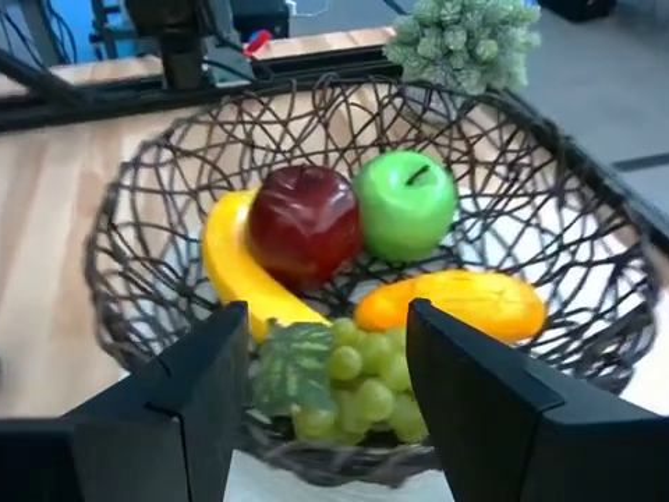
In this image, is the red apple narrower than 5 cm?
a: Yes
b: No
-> b
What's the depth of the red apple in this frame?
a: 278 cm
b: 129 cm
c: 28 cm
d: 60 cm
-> c
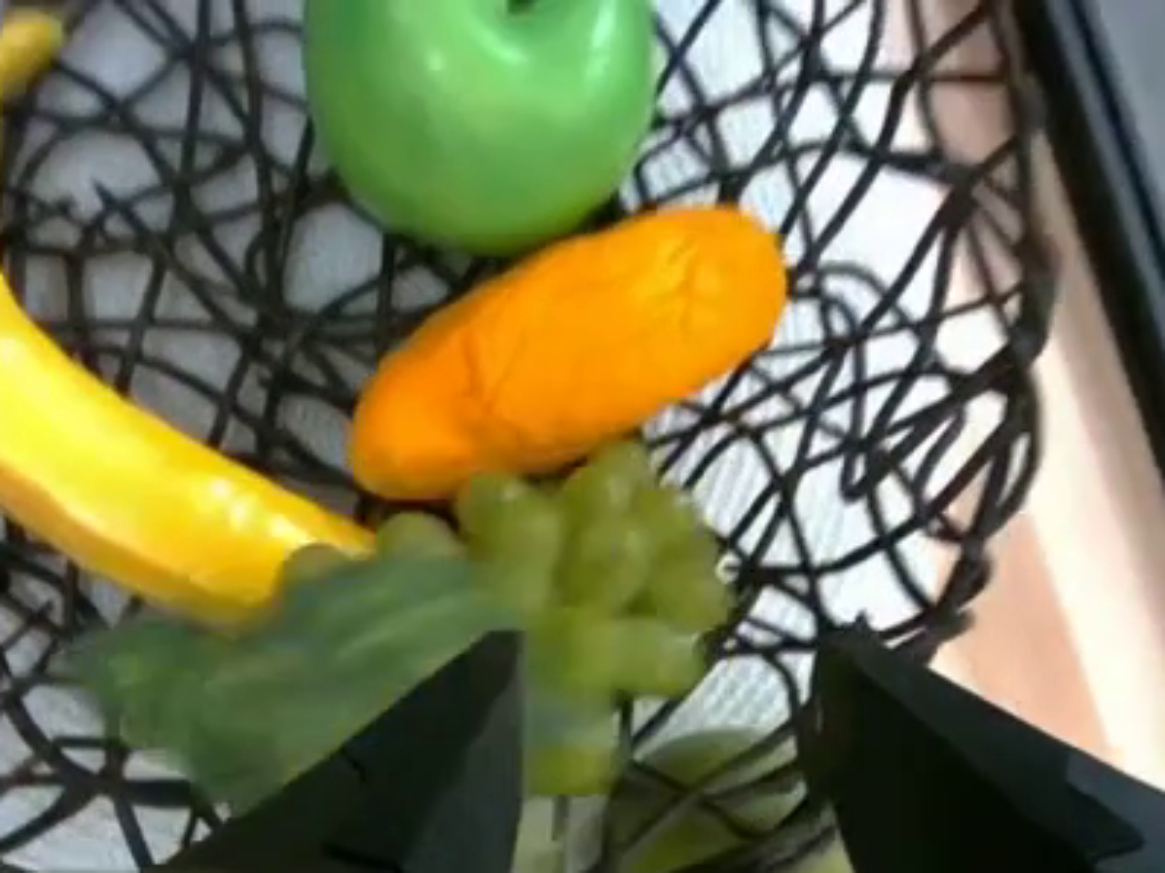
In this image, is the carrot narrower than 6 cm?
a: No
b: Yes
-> b
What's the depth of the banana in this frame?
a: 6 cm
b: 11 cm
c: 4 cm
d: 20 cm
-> d
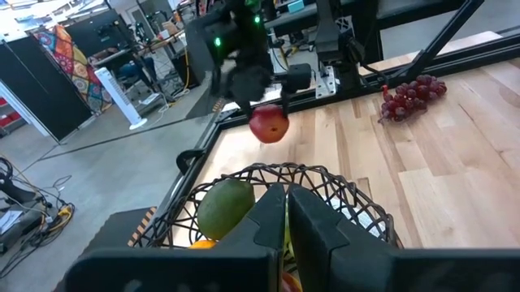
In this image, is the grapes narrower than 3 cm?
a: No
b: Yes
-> a
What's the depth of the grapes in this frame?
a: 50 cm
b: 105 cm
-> a
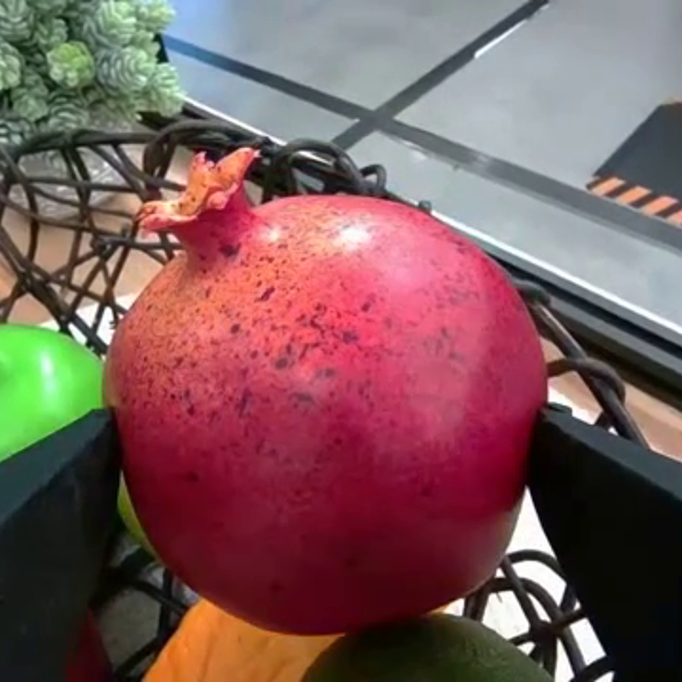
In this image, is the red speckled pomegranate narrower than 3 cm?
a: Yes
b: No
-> b
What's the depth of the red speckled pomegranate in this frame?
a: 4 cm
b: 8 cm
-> b
